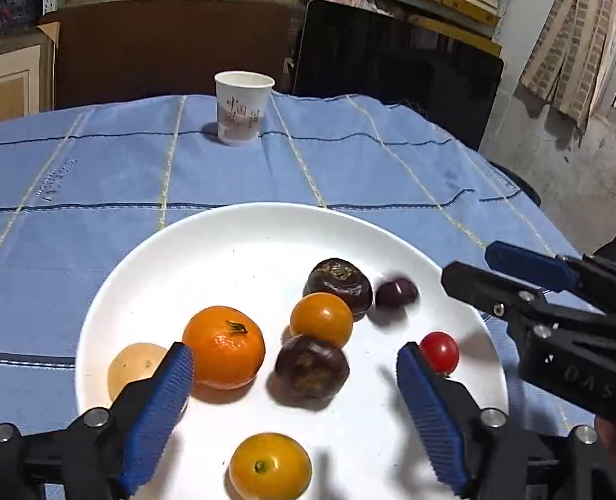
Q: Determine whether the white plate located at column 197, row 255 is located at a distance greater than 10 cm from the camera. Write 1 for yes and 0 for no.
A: 1
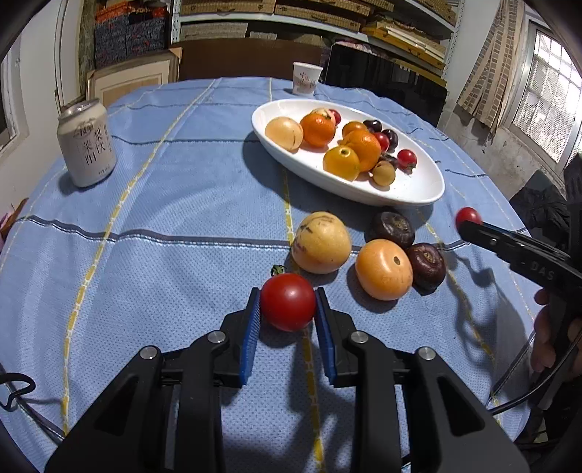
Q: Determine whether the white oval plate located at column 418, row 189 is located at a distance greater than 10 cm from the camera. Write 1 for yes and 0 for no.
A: 1
